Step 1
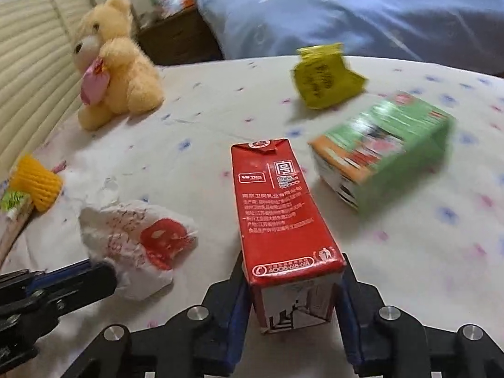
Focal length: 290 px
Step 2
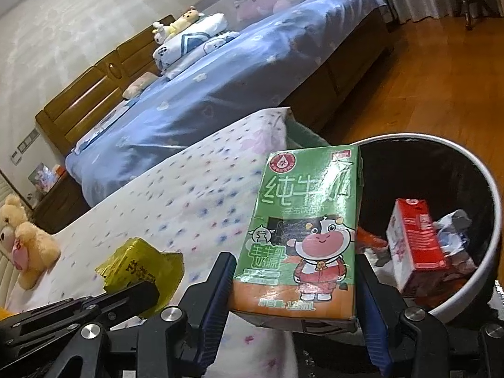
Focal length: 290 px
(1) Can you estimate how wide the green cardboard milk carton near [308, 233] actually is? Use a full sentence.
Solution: Measured across, the green cardboard milk carton near [308, 233] comes to 4.3 cm.
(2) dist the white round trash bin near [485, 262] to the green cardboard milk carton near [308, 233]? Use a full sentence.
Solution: Taking depth into account, the white round trash bin near [485, 262] and the green cardboard milk carton near [308, 233] are 11.3 cm apart.
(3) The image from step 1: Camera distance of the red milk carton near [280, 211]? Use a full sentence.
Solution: The estimated depth of the red milk carton near [280, 211] from the camera is 10.5 cm.
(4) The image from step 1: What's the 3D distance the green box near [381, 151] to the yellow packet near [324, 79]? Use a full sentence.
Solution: The yellow packet near [324, 79] lies at a distance from the green box near [381, 151] of about 11.1 cm.
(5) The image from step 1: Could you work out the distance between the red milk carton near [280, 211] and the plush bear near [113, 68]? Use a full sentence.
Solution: Measured in 3D, the distance from the red milk carton near [280, 211] to the plush bear near [113, 68] is 37.2 cm.
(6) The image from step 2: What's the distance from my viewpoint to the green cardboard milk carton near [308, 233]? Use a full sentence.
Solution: The camera is separated from the green cardboard milk carton near [308, 233] by 10.7 cm.
